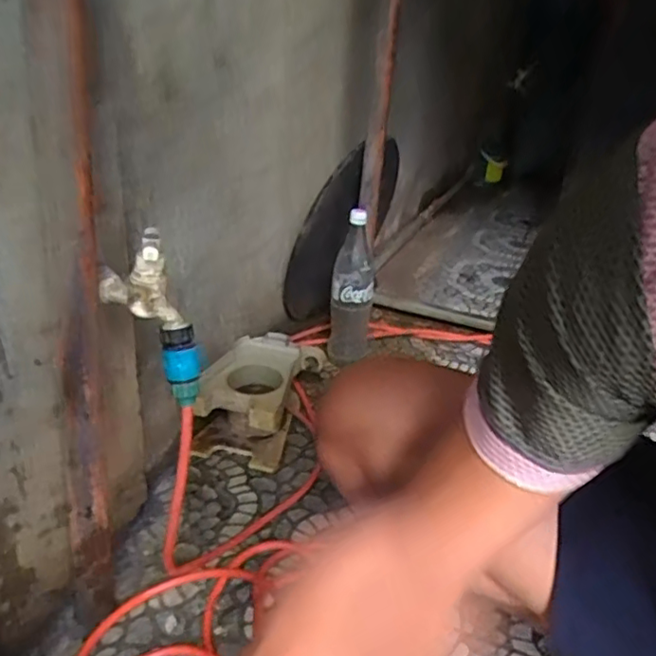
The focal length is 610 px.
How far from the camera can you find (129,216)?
76.9 cm

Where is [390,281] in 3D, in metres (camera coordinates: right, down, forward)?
(0.164, -0.124, 1.610)

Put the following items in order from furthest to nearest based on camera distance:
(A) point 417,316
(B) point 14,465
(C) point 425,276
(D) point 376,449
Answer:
(C) point 425,276 > (A) point 417,316 > (B) point 14,465 > (D) point 376,449

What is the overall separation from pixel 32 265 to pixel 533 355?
0.476 meters

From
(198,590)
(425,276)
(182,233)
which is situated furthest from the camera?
(425,276)

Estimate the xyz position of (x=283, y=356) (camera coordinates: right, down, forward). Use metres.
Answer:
(-0.081, 0.053, 1.118)

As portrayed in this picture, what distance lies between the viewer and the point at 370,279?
120.5cm

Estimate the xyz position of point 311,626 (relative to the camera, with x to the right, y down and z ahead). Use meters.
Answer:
(-0.011, 0.195, 0.399)

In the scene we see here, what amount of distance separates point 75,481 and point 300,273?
74.4 centimetres

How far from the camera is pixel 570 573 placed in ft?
1.519

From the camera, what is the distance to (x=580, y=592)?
1.517 ft

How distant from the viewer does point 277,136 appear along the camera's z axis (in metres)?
1.133

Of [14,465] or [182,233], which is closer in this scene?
[14,465]

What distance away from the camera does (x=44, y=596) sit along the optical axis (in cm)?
69.7

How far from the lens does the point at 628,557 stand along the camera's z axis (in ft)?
1.492

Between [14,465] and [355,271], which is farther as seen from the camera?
[355,271]

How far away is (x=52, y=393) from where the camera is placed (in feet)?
2.092

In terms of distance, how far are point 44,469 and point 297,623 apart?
0.384 meters

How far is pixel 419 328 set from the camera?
141.8cm

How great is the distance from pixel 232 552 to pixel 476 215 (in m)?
1.819

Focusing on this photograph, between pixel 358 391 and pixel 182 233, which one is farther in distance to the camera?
pixel 182 233

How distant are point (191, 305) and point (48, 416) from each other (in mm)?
367

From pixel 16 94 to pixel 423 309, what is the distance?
1118mm
